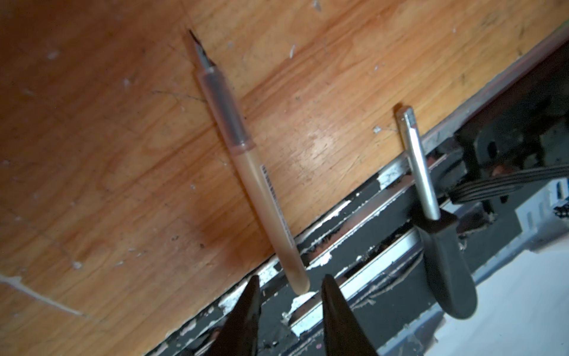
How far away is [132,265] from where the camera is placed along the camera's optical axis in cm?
9.4

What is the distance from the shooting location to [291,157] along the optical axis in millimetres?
97

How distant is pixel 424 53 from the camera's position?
0.097 metres

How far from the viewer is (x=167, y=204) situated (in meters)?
0.090

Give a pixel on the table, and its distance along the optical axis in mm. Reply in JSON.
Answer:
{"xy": [92, 154], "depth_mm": 79}

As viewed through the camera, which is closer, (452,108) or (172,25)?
(172,25)

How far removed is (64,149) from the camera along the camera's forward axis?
0.252 feet

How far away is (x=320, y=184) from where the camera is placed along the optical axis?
0.104 meters

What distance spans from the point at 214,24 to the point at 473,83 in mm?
132

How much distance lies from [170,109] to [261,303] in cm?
11.0

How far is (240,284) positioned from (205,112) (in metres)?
0.088

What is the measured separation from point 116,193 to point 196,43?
0.067 m

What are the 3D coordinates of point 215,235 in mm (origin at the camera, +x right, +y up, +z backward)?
(-37, -30, -99)

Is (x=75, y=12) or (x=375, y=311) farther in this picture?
(x=375, y=311)

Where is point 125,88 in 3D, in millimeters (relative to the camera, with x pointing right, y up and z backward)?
(-62, 29, -76)

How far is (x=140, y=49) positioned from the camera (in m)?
0.074

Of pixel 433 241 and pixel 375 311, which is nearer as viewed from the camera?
pixel 433 241

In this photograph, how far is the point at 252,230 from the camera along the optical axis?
102 millimetres
